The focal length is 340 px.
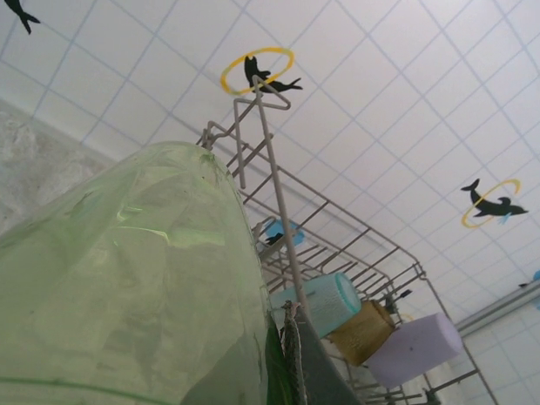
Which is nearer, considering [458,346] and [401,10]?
[401,10]

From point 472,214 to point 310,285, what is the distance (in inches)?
18.04

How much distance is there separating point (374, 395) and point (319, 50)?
0.525m

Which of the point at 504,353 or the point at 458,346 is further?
the point at 504,353

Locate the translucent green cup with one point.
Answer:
(123,283)

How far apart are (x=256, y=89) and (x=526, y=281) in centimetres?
84.2

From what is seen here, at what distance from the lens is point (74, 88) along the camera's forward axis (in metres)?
0.472

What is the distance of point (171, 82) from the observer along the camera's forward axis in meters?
0.480

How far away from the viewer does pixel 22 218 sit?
0.360 m

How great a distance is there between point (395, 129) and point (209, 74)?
0.309 metres

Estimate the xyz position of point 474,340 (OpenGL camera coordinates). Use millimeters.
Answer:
(554, -375, -912)

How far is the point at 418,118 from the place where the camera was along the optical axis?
553 millimetres

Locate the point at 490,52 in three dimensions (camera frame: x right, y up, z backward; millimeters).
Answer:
(325, 220, -500)

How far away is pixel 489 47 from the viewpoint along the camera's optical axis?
494 mm

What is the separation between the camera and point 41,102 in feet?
1.567

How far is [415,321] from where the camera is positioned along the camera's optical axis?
1.690 feet

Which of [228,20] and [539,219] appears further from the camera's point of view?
[539,219]

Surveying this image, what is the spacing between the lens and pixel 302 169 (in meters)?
0.590
